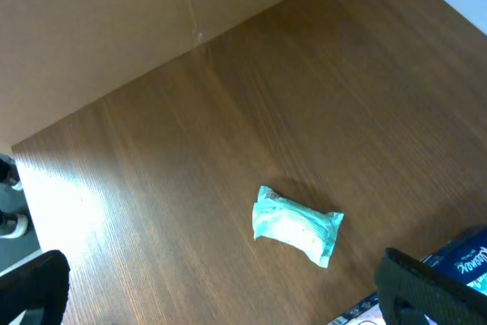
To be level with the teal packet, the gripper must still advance 24.4 cm.
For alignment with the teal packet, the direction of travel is right.
